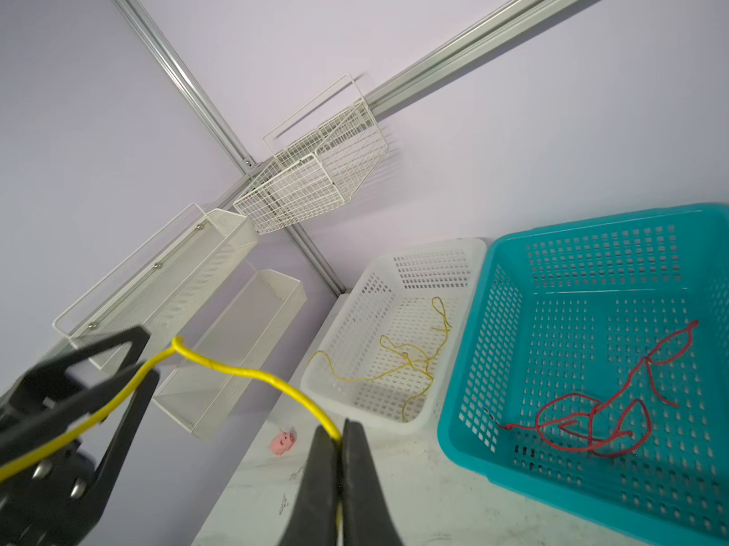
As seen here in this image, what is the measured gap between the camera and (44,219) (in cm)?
46.6

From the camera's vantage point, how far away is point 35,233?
458 millimetres

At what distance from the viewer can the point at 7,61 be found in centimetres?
43.8

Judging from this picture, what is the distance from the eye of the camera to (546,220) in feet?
1.691

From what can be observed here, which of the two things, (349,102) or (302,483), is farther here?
(349,102)

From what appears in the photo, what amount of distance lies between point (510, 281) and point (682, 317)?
19.5 cm

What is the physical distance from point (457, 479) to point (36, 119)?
841mm

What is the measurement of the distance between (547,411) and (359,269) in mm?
522

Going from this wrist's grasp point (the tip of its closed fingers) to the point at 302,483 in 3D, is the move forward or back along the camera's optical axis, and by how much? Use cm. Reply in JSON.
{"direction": "back", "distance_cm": 2.5}

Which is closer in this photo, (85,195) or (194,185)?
(85,195)

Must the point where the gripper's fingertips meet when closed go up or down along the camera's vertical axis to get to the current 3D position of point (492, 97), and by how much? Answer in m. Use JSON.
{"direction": "up", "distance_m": 0.271}

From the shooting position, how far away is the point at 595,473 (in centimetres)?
36.1

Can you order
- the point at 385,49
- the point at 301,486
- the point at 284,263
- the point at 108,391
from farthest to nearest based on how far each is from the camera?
the point at 284,263 > the point at 385,49 > the point at 108,391 > the point at 301,486

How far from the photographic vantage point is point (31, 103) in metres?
0.458

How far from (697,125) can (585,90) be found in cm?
11.5

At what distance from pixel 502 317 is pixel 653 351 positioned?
0.542 feet

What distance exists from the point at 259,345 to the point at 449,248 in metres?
0.405

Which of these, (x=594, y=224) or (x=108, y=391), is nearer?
(x=108, y=391)

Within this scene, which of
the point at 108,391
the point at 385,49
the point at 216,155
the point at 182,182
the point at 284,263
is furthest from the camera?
the point at 284,263

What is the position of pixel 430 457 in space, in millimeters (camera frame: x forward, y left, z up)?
(460, -92, -249)

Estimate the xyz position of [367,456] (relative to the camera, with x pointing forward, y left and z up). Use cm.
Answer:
(7.9, 0.0, -4.3)

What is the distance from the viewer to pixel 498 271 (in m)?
0.519

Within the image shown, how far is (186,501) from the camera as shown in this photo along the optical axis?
0.606 metres

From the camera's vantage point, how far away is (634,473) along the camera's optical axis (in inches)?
13.67

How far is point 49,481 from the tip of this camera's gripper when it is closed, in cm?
17.3

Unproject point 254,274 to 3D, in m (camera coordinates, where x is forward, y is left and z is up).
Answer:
(0.719, 0.268, -0.003)

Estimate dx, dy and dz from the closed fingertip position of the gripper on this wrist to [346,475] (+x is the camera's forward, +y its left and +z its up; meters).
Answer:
(-0.023, -0.006, 0.004)
